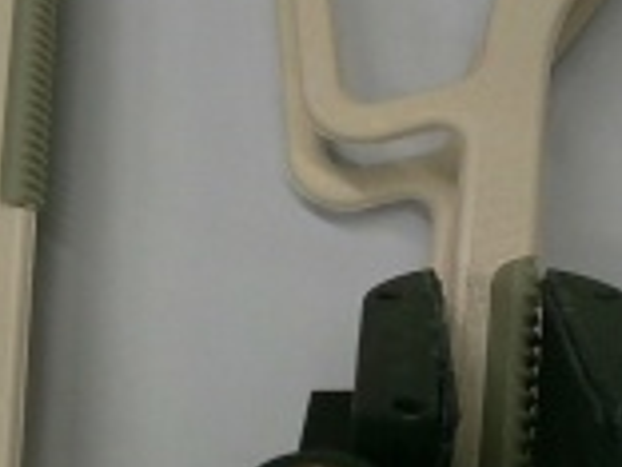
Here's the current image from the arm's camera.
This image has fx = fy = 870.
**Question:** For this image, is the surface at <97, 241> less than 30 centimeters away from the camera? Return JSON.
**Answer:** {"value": true}

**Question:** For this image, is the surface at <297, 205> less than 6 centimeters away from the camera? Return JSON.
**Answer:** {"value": false}

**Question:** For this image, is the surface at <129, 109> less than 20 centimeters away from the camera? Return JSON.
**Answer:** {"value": true}

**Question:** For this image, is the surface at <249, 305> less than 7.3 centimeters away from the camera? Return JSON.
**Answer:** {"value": false}

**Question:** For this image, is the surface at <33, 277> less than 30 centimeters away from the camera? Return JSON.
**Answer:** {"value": true}

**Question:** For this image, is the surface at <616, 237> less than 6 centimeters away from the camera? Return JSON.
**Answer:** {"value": false}

